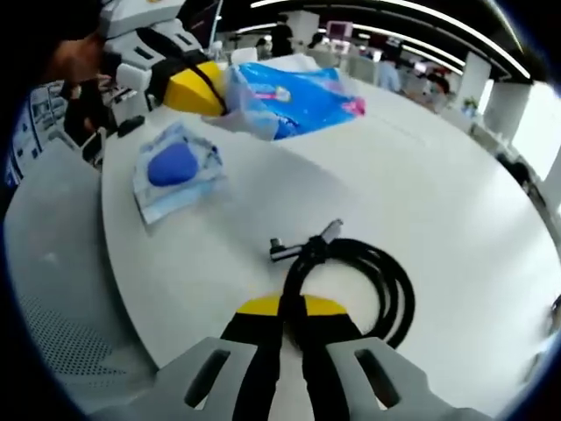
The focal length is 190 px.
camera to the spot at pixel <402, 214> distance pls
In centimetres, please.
I'd estimate 18.7 cm.
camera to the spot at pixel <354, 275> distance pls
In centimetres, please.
I'd estimate 14.3 cm.
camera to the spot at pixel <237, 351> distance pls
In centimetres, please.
I'd estimate 5.1 cm.
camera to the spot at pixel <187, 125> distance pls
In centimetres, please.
I'd estimate 31.6 cm.
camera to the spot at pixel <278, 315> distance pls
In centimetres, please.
I'd estimate 8.0 cm.
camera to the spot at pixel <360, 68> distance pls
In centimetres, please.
I'd estimate 150.7 cm.
